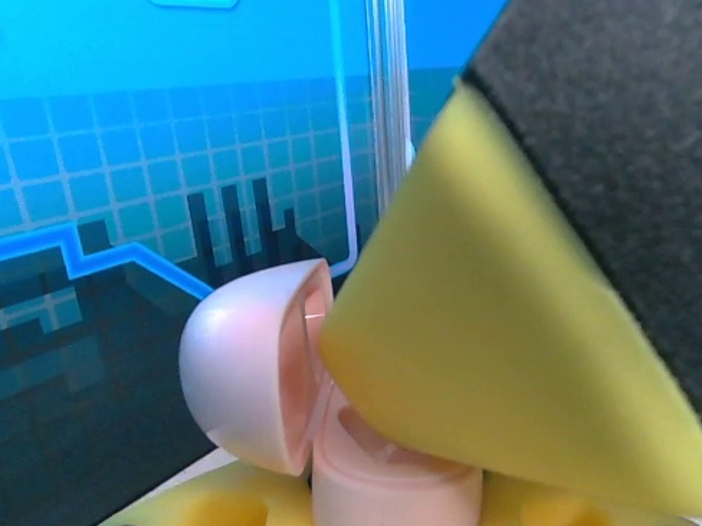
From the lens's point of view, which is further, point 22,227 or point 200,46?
point 200,46

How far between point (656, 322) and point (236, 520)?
55mm

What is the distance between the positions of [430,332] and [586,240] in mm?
15

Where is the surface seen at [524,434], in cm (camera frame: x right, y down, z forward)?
(1.4, 1.4, 4.3)

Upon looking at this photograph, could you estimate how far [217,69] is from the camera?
59.5 centimetres

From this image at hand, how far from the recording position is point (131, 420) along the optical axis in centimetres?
57.9

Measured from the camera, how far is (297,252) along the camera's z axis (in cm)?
72.0

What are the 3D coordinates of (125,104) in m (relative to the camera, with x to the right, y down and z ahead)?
(-0.207, -0.147, 0.530)

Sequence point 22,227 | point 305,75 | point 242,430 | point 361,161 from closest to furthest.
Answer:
1. point 242,430
2. point 22,227
3. point 305,75
4. point 361,161

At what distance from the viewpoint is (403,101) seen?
76.7 centimetres

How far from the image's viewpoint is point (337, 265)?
30.67 inches

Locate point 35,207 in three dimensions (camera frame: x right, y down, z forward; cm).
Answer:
(-26.5, -4.7, 48.6)

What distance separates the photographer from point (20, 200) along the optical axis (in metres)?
0.477

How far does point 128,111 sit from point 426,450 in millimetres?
547

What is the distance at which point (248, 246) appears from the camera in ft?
2.163

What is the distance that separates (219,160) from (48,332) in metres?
0.238

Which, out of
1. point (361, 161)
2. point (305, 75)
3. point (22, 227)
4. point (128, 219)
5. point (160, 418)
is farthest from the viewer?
point (361, 161)

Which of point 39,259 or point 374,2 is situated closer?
point 39,259

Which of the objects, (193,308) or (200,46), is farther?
(193,308)

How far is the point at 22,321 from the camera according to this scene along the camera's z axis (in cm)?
49.1

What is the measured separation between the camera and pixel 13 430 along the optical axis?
496mm

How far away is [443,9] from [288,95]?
0.231m

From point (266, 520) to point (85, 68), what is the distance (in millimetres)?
528
